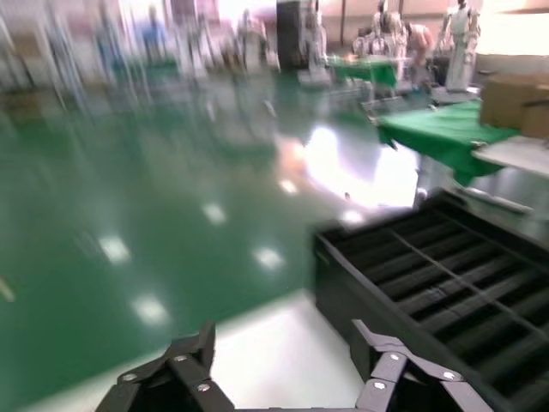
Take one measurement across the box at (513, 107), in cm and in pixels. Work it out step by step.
True size ≈ 25.9 cm
Edge pixels: (512, 128), (516, 74)
Apparent size = √((516 − 512)² + (128 − 74)²) = 54 px
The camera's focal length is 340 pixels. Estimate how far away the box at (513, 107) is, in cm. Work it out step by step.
Depth = focal length × true size ÷ apparent size = 340 × 25.9 ÷ 54 = 163.1 cm
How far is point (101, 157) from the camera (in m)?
3.592
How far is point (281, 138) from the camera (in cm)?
406.6
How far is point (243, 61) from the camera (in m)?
4.530
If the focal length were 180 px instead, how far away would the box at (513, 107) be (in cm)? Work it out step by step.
Depth = focal length × true size ÷ apparent size = 180 × 25.9 ÷ 54 = 86.3 cm
